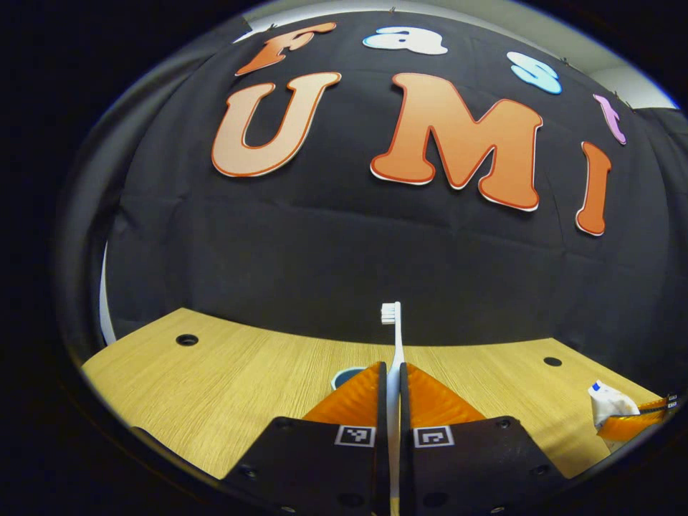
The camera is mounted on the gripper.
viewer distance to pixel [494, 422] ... 1.9 in.
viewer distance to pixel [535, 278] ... 15.8 in.
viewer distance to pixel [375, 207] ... 16.6 in.
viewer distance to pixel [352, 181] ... 16.4 in.
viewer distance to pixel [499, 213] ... 15.3 in.
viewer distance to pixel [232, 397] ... 10.7 in.
